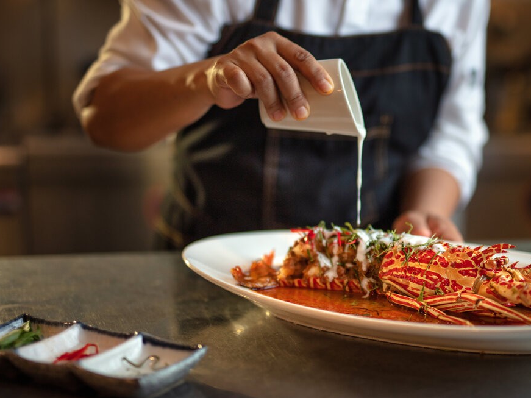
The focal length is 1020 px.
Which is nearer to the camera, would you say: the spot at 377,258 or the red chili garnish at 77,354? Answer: The red chili garnish at 77,354 sits closer.
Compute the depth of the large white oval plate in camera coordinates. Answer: 89.5 cm, roughly.
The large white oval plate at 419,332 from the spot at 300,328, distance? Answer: Somewhere around 15.2 cm.
